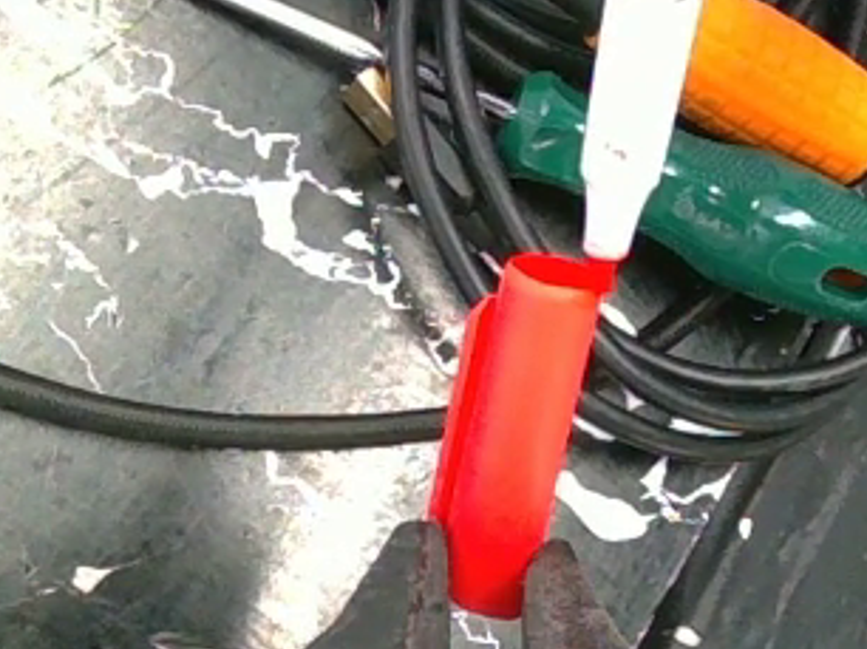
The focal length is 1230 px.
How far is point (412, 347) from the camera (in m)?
0.235
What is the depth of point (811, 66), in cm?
23.6
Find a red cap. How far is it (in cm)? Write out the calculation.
Pixel: (531, 321)
Edge pixels: (461, 605), (552, 256)
Size in pixels = √((552 - 461)² + (605 - 256)²) = 361 px
Physical size ≈ 4.1 cm
Depth = focal length × physical size / size in pixels = 1230 × 4.1 / 361 = 14.0 cm
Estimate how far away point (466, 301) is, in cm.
22.1
